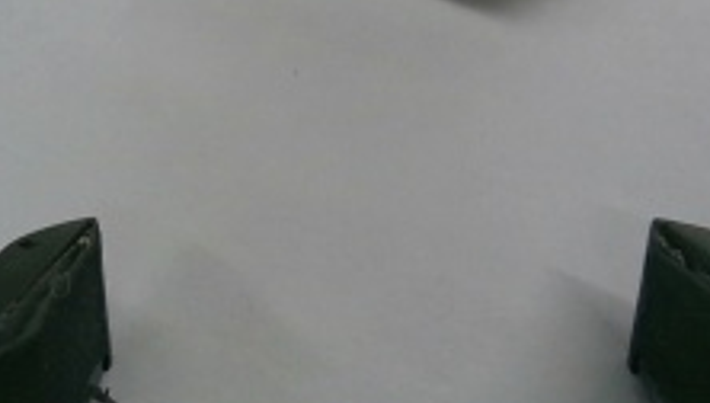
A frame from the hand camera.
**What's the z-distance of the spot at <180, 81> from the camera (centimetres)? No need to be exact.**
13 cm

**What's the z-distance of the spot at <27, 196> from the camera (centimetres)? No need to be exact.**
11 cm

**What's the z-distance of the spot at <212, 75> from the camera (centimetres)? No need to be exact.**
13 cm

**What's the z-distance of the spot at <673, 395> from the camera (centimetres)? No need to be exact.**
8 cm

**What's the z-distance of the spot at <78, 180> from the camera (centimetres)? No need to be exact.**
12 cm

